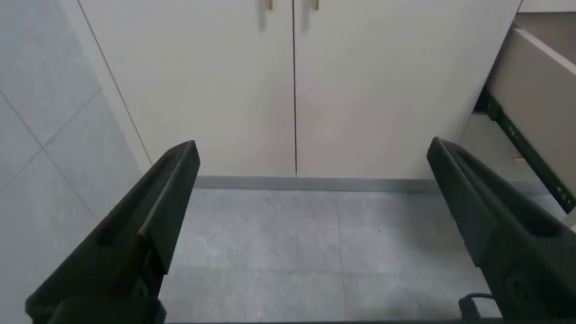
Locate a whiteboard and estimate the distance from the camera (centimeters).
I don't see a whiteboard.

How far does the double cupboard doors at (293, 73) lie from the point of view of this shot? Tell me briefly.
Depth: 68.5 centimeters.

So how far away from us is the spot at pixel (316, 316) in this picture? Answer in a sentence.
The camera is 74.7 centimeters from the spot at pixel (316, 316).

